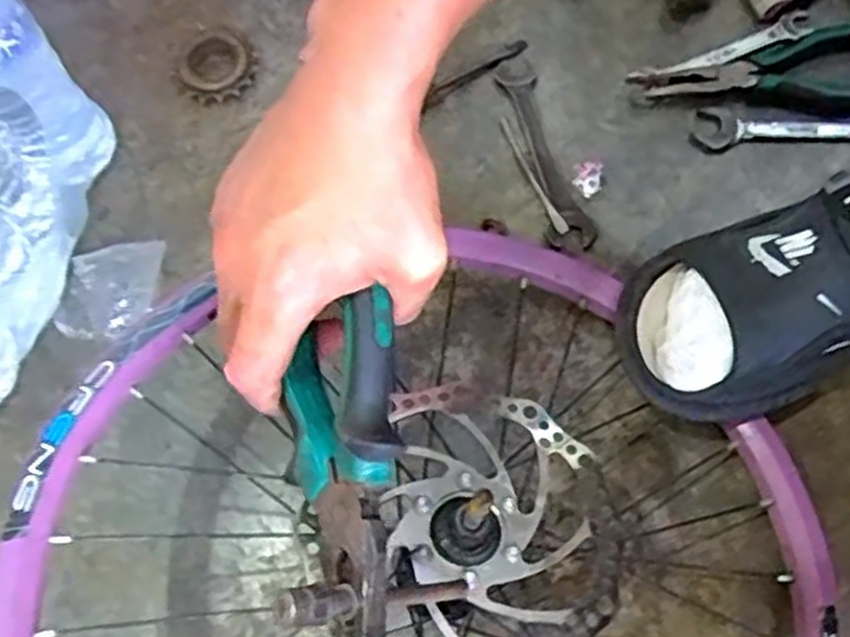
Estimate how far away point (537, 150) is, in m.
0.584
